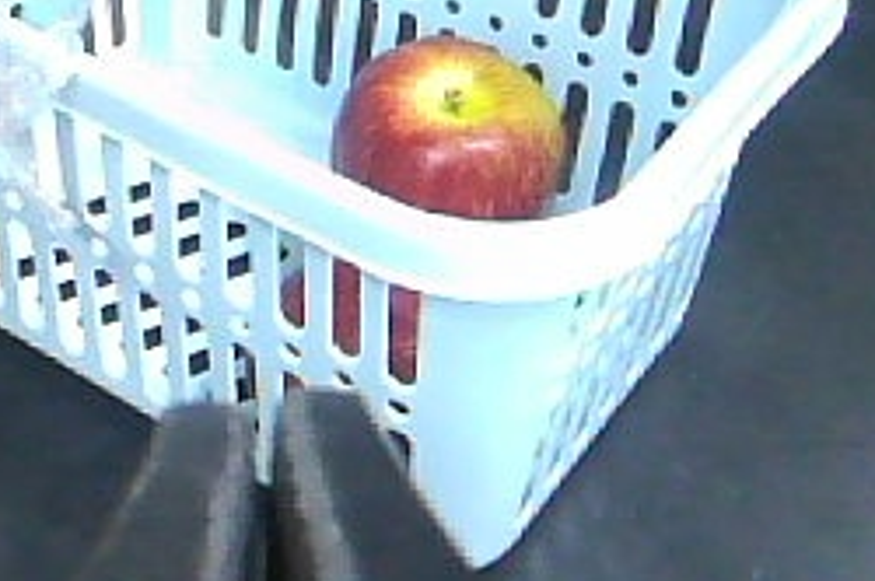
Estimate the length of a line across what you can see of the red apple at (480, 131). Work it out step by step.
True span ≈ 7.1 cm
Edges: (346, 98), (566, 153)
Span in pixels = √((566 - 346)² + (153 - 98)²) = 227 px
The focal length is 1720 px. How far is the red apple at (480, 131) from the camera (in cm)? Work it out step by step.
Distance from the camera = focal length × true span / span in pixels = 1720 × 7.1 / 227 = 53.8 cm
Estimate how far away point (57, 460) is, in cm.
52.0
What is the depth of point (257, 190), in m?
0.399
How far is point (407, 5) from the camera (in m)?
0.586
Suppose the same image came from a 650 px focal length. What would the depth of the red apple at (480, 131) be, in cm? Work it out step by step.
Distance from the camera = focal length × true span / span in pixels = 650 × 7.1 / 227 = 20.3 cm
